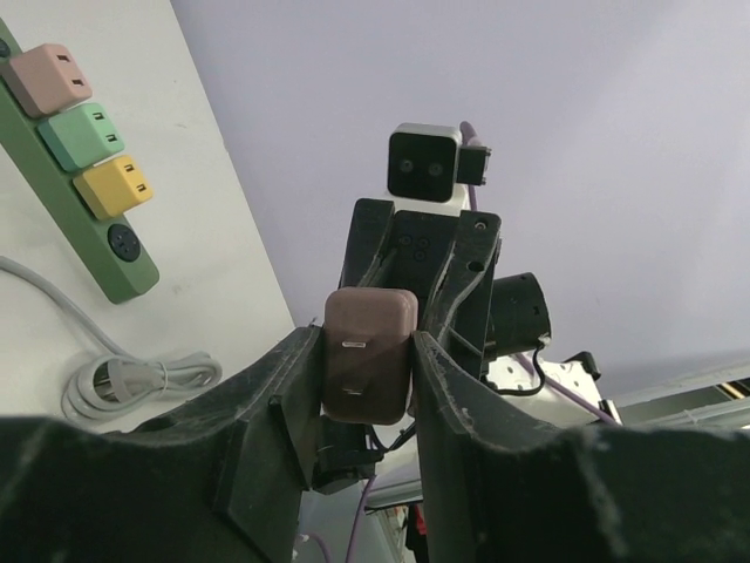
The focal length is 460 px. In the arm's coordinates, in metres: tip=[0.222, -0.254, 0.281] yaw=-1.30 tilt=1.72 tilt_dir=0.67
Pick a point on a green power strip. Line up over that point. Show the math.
Green power strip: at (84, 230)
Spot straight below the gripper: left of the picture
Gap right in the picture ≈ -0.043 m (measured parallel to the ground, though from here the point appears right of the landing spot)
Gap up in the picture ≈ 0.234 m
Picture right, in the arm's axes = (cos(yaw), sin(yaw)) = (cos(-1.30), sin(-1.30)) = (0.267, -0.964)
Picture up, in the arm's axes = (-sin(yaw), cos(yaw)) = (0.964, 0.267)
Move = gap right · picture right + gap up · picture up = -0.043 · (0.267, -0.964) + 0.234 · (0.964, 0.267) = (0.214, 0.104) m
New position = tip + move = (0.222, -0.254) + (0.214, 0.104) = (0.436, -0.150) m
Distance to move = √(0.214² + 0.104²) = 0.238 m
Lined up before the move (within 0.02 m)? 0.238 ≥ 0.02, so no
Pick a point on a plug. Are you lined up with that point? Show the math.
Plug: at (366, 370)
Spot straight below the gripper: left of the picture
Gap right in the picture ≈ 0.000 m
Gap up in the picture ≈ -0.019 m
Picture right, in the arm's axes = (cos(yaw), sin(yaw)) = (cos(-1.30), sin(-1.30)) = (0.267, -0.964)
Picture up, in the arm's axes = (-sin(yaw), cos(yaw)) = (0.964, 0.267)
Move = gap right · picture right + gap up · picture up = 0.000 · (0.267, -0.964) + (-0.019) · (0.964, 0.267) = (-0.018, -0.005) m
New position = tip + move = (0.222, -0.254) + (-0.018, -0.005) = (0.204, -0.259) m
Distance to move = √((-0.018)² + (-0.005)²) = 0.019 m
Lined up (within 0.02 m)? 0.019 < 0.02, so yes
